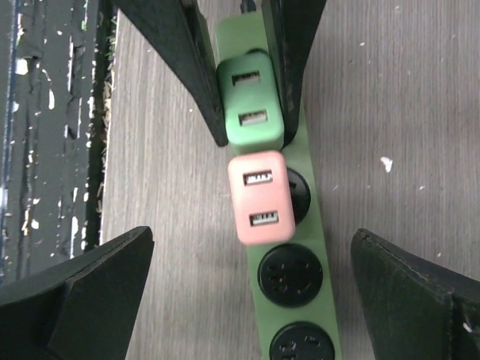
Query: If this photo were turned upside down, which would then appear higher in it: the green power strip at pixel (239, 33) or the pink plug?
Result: the pink plug
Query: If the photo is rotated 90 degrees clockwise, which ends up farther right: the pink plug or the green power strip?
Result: the green power strip
